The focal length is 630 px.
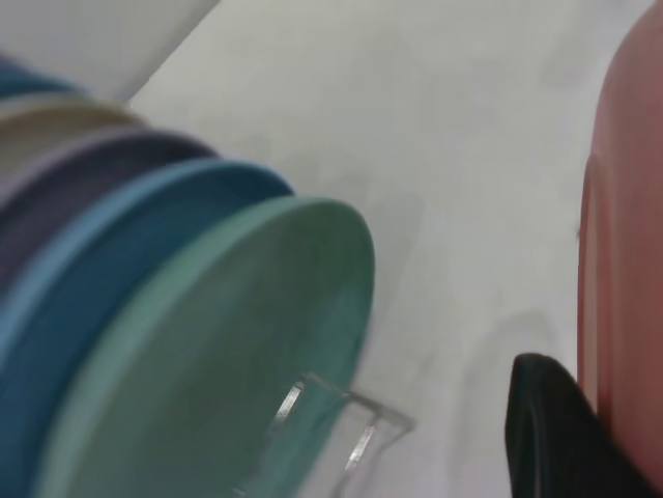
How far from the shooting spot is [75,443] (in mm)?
204

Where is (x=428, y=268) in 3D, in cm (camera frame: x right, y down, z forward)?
(5.6, 0.7, 39.7)

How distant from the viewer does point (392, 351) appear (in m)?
0.379

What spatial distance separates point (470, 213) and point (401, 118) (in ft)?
0.291

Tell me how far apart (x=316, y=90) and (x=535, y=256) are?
0.203 metres

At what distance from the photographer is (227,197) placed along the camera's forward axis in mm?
286

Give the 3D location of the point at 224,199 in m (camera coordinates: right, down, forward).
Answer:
(-0.051, -0.026, 0.285)

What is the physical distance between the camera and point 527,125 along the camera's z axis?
429 mm

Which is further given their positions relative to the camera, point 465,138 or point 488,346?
point 465,138

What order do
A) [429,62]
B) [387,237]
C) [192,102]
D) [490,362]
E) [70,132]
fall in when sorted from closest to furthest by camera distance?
[70,132]
[490,362]
[387,237]
[429,62]
[192,102]

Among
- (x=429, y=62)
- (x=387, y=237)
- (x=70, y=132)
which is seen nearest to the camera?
(x=70, y=132)

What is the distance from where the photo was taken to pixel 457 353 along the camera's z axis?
14.67 inches

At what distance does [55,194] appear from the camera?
0.826 feet

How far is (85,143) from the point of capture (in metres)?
0.254

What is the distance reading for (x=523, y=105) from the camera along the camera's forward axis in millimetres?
436

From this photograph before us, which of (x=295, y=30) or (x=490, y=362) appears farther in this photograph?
(x=295, y=30)

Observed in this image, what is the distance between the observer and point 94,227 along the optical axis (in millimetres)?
228

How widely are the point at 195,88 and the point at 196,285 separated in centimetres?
34.2

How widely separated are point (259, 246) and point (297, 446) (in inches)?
5.47

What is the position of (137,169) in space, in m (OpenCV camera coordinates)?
(-0.088, -0.038, 0.278)

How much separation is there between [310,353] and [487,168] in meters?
0.175

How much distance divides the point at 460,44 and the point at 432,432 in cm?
27.9

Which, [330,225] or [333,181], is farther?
[333,181]
